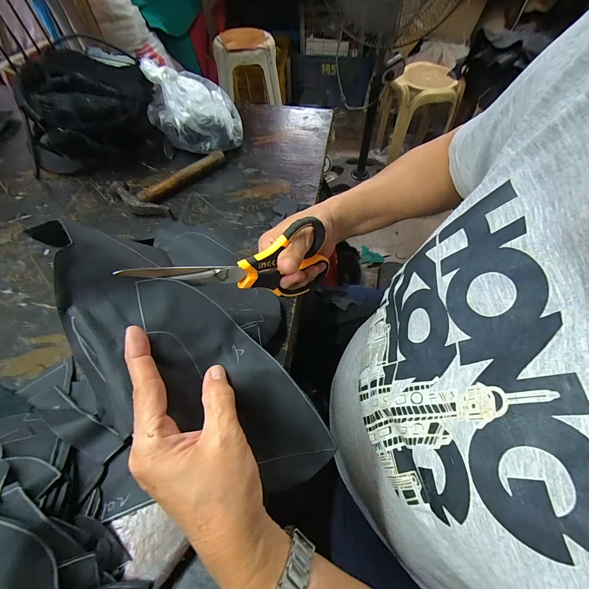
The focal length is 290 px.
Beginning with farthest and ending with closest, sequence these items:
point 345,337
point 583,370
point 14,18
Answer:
1. point 14,18
2. point 345,337
3. point 583,370

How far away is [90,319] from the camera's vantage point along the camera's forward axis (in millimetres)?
209

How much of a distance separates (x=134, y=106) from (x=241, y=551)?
60.6cm

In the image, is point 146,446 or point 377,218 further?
point 377,218

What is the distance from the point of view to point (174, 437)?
0.178 m

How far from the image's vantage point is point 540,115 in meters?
0.194

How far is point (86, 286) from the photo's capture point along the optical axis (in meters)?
0.213

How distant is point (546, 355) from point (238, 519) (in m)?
0.182

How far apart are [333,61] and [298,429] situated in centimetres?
214.0

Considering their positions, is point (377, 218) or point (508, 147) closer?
point (508, 147)

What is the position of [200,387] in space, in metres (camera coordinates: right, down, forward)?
(-0.072, 0.070, 0.221)

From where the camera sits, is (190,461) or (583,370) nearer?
(583,370)

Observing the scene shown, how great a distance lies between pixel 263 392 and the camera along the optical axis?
0.230 meters

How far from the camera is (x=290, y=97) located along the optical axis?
6.246 ft

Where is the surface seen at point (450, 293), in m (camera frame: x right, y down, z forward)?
(0.110, -0.001, 0.206)

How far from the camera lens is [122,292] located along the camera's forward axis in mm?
224

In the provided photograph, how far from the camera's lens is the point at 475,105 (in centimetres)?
126.9

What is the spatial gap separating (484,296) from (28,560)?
0.346 meters

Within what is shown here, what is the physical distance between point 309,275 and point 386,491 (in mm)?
226

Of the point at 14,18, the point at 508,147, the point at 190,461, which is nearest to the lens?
the point at 190,461

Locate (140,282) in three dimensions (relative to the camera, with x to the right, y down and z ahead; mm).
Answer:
(-122, -10, 231)

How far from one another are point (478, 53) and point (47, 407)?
5.622 ft

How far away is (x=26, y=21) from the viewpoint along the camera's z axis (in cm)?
155.6
